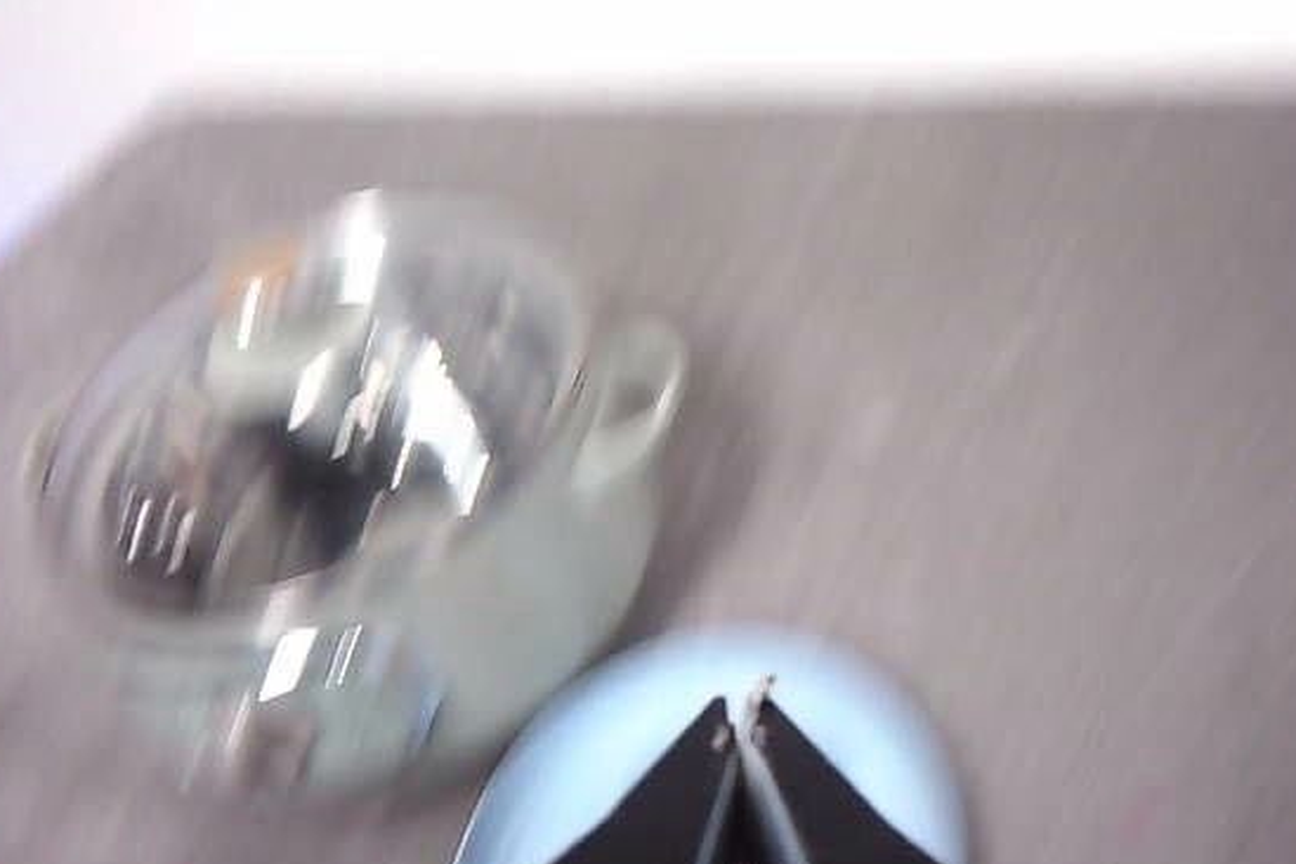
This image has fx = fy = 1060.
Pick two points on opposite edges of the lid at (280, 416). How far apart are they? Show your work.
Actual size: about 23.1 cm
Opposite edges: (50, 522), (567, 286)
Size in pixels = sqrt((567 - 50)^2 + (522 - 286)^2) = 568 px
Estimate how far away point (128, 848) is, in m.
0.486
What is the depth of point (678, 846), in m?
0.091
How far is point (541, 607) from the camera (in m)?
0.438
